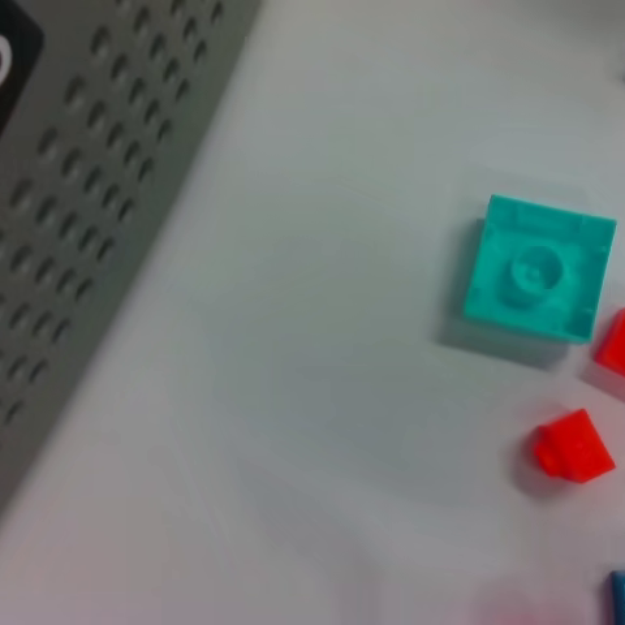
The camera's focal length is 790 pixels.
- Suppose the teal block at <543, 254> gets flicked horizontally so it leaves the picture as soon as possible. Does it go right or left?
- right
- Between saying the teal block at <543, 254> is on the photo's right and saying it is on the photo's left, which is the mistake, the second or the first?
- the second
